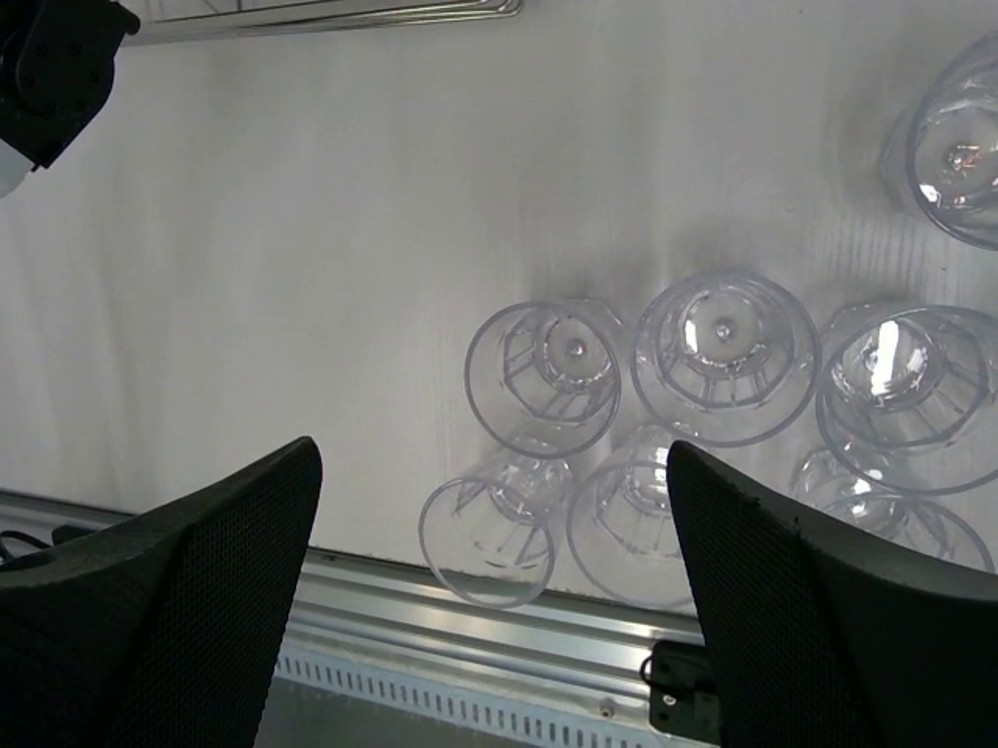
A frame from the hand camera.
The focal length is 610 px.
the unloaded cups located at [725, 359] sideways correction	Right by 14 centimeters.
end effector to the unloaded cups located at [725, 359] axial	16 centimeters.
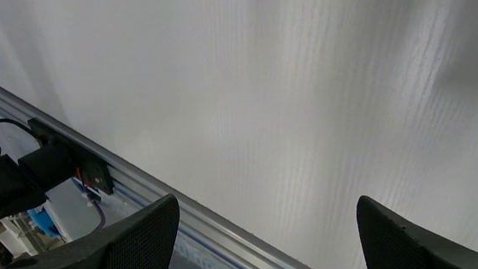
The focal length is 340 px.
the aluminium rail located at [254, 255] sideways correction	Left by 2 centimeters.
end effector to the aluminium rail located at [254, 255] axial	8 centimeters.
